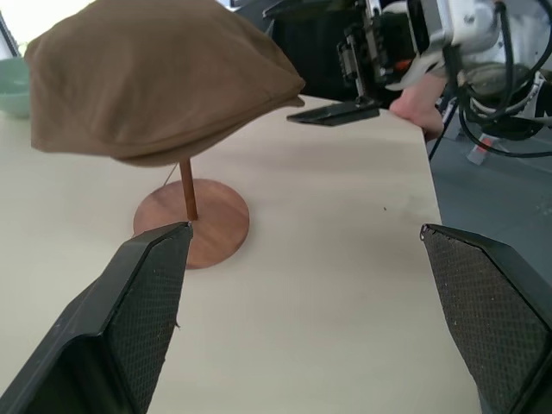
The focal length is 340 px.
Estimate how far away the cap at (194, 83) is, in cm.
24.6
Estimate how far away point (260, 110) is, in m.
0.253
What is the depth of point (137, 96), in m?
0.234
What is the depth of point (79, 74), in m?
0.234
